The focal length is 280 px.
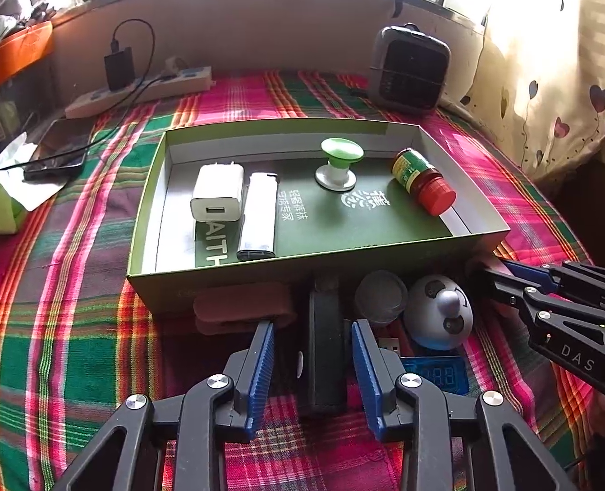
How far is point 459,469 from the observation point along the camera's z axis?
0.09 metres

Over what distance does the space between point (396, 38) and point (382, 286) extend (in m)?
0.35

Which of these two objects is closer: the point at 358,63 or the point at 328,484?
the point at 328,484

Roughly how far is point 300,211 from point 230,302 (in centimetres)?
9.4

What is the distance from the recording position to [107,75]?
0.29m

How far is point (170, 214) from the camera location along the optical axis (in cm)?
18.0

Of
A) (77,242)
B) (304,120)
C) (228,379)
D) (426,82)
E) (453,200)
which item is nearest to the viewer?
(228,379)

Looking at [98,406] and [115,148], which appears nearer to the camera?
[98,406]

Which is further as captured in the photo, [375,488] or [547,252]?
[547,252]

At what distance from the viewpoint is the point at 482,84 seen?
1.477 feet

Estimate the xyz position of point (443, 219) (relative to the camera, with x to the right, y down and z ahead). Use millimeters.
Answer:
(117, -23, 209)

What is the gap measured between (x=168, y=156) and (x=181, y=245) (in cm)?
9.1

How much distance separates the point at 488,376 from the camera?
0.414 feet

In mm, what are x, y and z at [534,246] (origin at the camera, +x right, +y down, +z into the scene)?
(236, -2, 210)

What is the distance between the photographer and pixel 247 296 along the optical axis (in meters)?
0.12

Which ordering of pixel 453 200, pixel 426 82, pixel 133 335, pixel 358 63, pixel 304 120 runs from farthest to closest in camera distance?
pixel 358 63
pixel 426 82
pixel 304 120
pixel 453 200
pixel 133 335

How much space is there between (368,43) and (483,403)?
0.60 m

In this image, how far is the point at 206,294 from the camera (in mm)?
122

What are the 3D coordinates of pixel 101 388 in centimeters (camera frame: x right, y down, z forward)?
(-10.5, 7.3, 10.2)

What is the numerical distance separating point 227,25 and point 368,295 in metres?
0.52

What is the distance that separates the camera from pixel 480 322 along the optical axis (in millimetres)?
151

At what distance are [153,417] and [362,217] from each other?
0.18 metres

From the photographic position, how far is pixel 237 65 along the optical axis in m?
0.44
